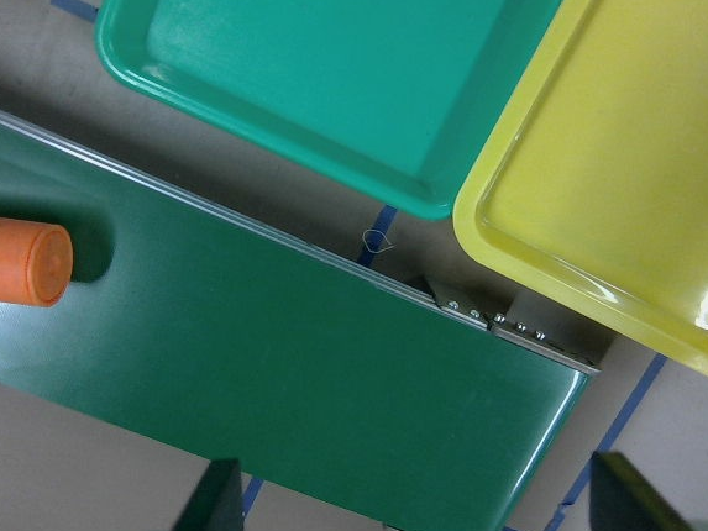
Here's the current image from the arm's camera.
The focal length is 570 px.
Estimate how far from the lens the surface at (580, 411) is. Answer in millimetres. 440mm
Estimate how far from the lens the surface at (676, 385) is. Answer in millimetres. 435mm
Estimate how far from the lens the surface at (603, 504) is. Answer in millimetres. 135mm
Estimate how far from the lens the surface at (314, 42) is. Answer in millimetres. 363mm
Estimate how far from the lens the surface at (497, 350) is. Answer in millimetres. 351mm
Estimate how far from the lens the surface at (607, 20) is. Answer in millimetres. 362mm
